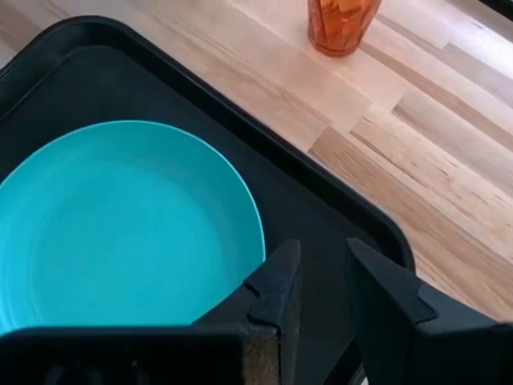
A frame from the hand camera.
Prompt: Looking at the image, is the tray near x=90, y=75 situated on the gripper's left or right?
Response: Left

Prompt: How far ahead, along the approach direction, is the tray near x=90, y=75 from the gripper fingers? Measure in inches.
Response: 12 inches

